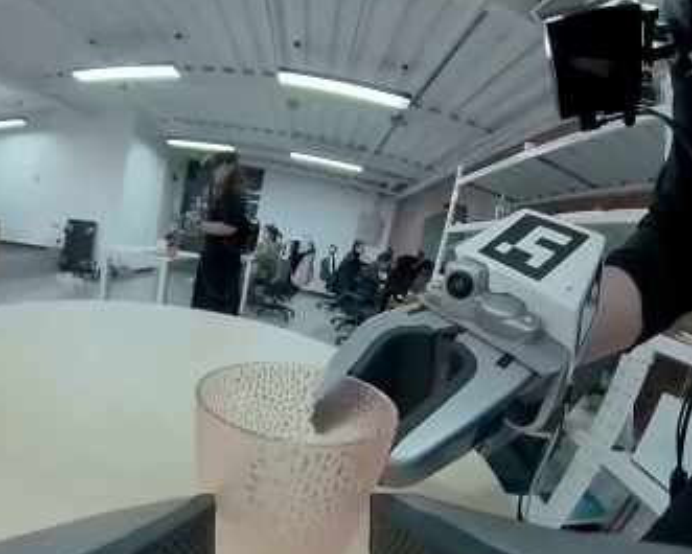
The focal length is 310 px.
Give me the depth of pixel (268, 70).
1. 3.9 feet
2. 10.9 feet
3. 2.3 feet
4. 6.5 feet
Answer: 2
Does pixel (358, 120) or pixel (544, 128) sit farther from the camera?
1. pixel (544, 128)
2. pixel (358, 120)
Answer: 2
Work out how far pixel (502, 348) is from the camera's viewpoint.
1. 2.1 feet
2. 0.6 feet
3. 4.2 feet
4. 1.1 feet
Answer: 2
